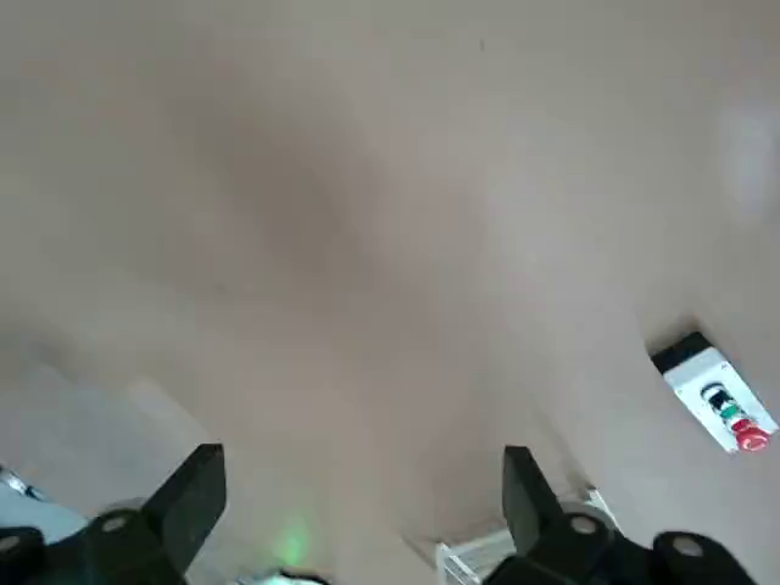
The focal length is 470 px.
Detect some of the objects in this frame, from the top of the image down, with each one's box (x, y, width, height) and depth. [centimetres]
1. emergency stop button box: [651, 332, 127, 121], 58.0 cm
2. white plastic basket: [436, 489, 182, 96], 88.1 cm

